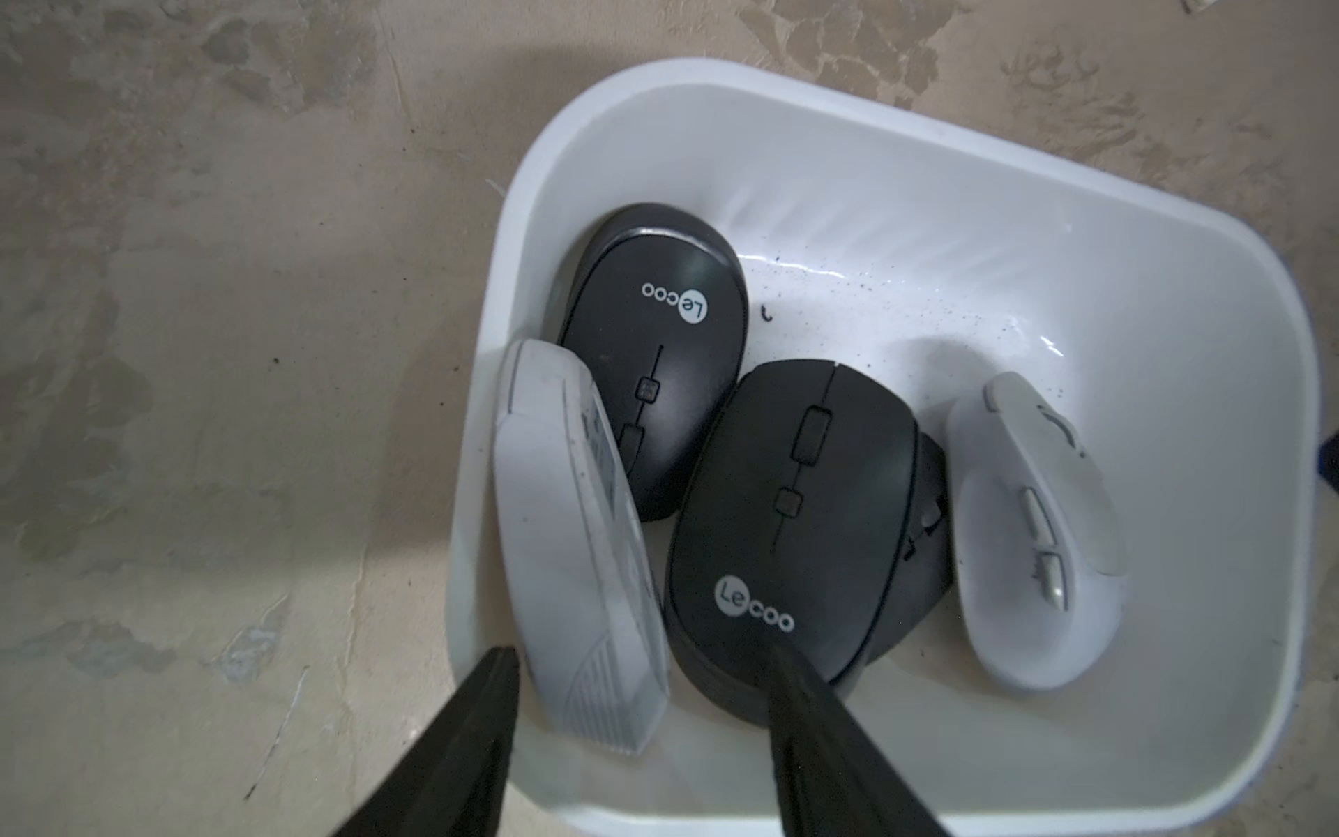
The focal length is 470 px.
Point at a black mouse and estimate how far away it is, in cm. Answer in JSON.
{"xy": [657, 312], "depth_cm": 13.4}
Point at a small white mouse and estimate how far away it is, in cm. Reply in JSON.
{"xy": [1039, 545], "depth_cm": 14.4}
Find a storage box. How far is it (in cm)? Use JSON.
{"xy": [946, 257], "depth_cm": 16.7}
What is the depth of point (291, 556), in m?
0.143
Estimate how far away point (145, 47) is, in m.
0.137
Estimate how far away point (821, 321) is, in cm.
17.7
